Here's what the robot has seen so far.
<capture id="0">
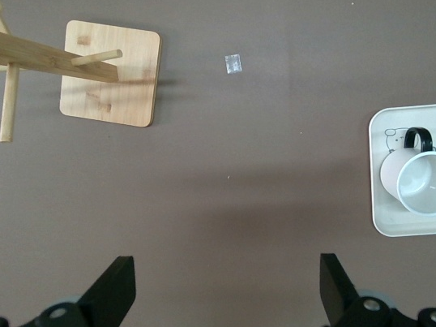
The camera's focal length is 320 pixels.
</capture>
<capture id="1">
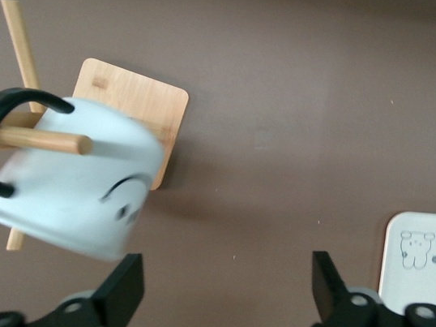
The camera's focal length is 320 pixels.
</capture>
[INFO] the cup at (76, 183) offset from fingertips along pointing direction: 0.7 inches
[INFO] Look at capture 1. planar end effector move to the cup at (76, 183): left 3.5 inches, up 1.5 inches
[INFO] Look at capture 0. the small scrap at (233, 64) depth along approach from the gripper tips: 14.9 inches
